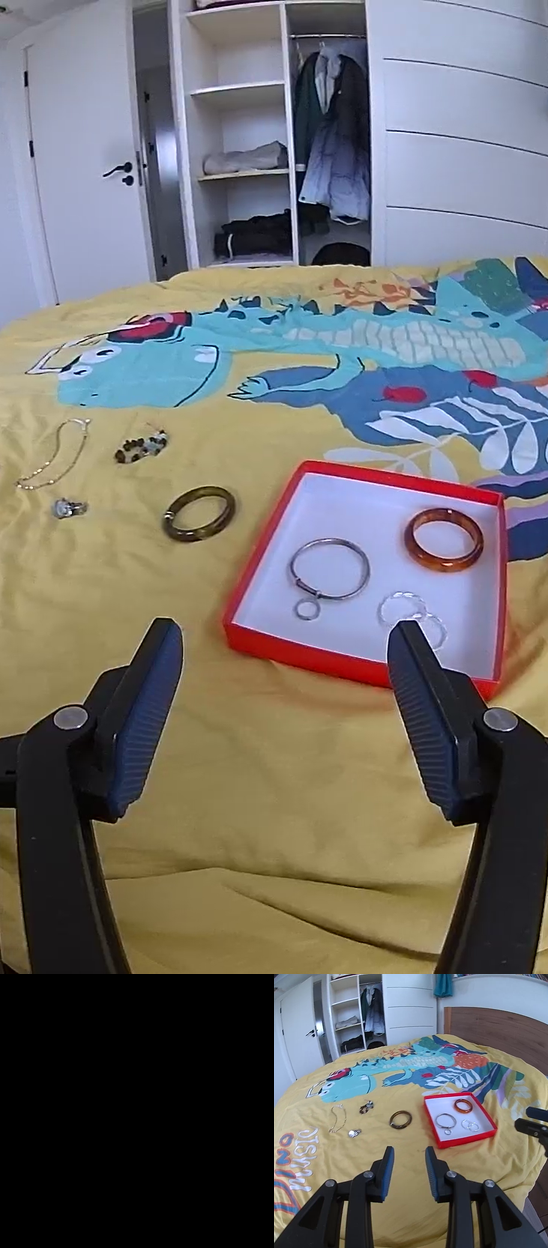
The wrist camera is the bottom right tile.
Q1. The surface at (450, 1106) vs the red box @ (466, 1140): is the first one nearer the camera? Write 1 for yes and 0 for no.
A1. 0

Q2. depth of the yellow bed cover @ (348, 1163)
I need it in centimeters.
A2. approximately 31.0 centimeters

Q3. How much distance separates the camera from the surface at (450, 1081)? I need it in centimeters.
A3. approximately 61.3 centimeters

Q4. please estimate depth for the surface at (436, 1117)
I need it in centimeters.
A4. approximately 44.0 centimeters

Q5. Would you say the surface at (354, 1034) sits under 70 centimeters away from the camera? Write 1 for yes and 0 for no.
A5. 0

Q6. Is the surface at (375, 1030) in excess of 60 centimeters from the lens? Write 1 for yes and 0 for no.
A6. 1

